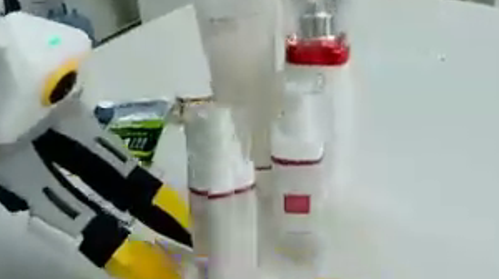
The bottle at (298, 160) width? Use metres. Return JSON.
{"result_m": 0.027}

